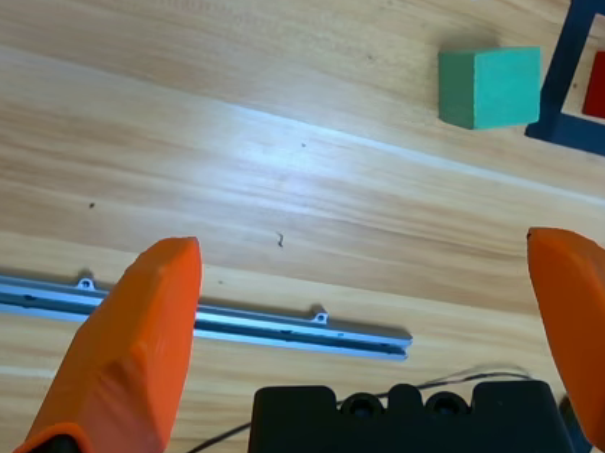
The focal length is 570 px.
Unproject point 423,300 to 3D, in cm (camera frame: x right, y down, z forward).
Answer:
(8.0, 4.9, 37.0)

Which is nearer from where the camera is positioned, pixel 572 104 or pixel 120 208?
pixel 120 208

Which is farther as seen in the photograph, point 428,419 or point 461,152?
point 461,152

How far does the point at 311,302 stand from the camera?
351 millimetres

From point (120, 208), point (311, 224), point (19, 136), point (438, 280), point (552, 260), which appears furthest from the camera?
point (438, 280)

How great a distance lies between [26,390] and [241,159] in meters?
0.178

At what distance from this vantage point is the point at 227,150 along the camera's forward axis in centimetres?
31.1

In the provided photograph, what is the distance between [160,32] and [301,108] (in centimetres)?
8.2

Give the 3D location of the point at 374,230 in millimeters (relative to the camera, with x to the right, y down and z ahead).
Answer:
(44, 2, 346)

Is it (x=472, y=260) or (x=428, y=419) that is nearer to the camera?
(x=428, y=419)

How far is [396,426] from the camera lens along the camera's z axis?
0.246 feet

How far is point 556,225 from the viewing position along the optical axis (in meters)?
0.377

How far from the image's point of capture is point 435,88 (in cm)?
32.7

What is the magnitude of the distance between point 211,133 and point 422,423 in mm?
252

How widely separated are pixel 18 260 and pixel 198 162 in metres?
0.107

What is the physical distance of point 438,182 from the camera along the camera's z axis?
347mm

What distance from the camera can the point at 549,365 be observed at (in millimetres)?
414

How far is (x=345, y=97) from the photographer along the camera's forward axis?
0.317 meters

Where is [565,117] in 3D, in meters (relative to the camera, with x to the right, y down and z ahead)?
(0.168, -0.070, 0.353)

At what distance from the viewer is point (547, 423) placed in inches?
2.87

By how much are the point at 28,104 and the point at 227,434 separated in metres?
0.227

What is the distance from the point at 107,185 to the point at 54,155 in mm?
29

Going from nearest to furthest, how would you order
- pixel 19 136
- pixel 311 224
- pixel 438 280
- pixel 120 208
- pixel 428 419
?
pixel 428 419 → pixel 19 136 → pixel 120 208 → pixel 311 224 → pixel 438 280
